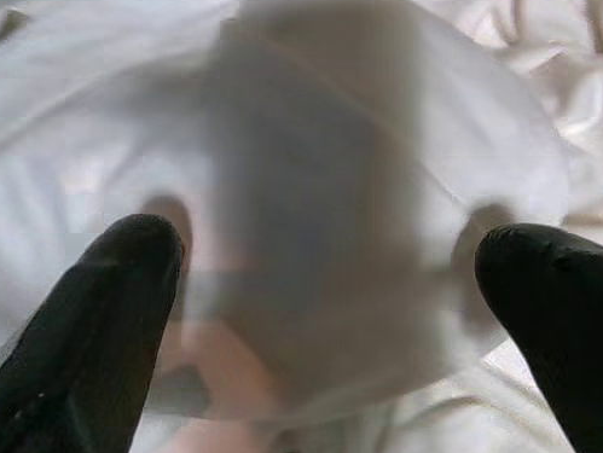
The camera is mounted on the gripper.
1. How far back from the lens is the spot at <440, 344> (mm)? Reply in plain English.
The depth is 117 mm.
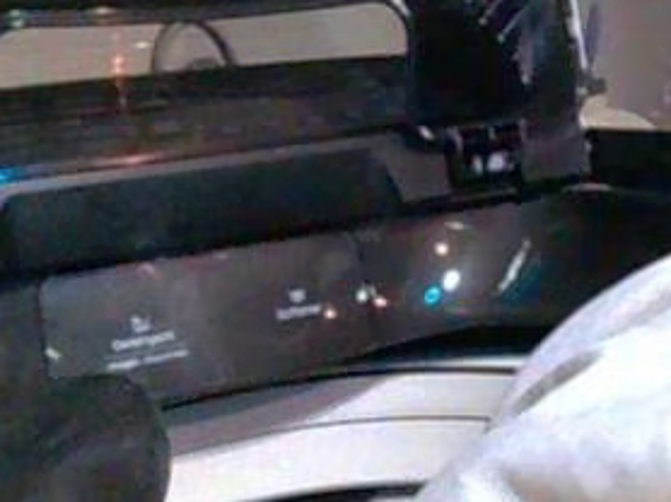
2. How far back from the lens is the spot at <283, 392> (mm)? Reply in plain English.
The depth is 584 mm.
